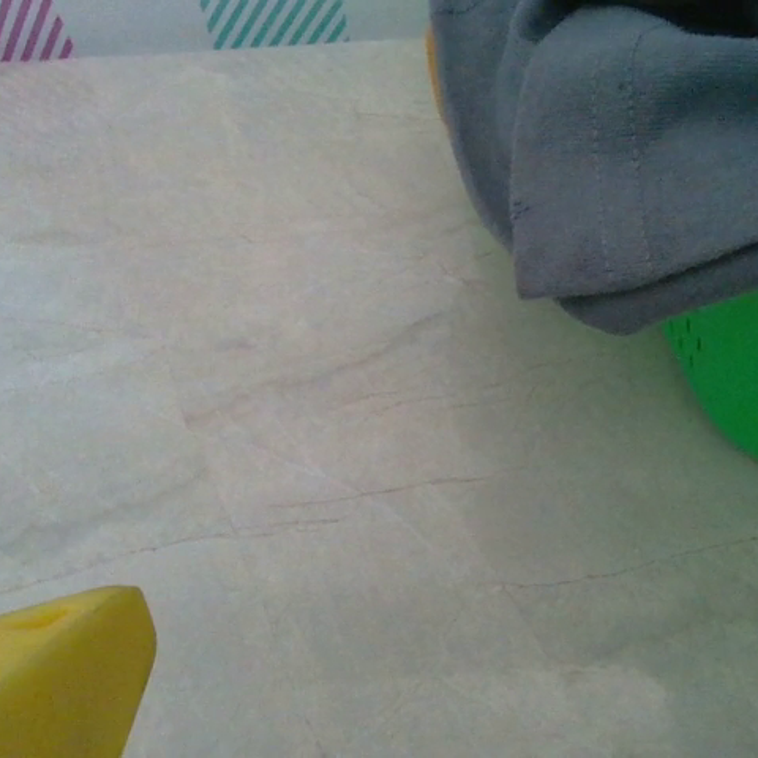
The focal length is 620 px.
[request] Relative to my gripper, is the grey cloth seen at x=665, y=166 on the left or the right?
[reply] right
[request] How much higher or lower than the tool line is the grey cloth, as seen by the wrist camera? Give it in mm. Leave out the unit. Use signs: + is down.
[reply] -59
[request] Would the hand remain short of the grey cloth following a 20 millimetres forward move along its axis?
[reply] Yes
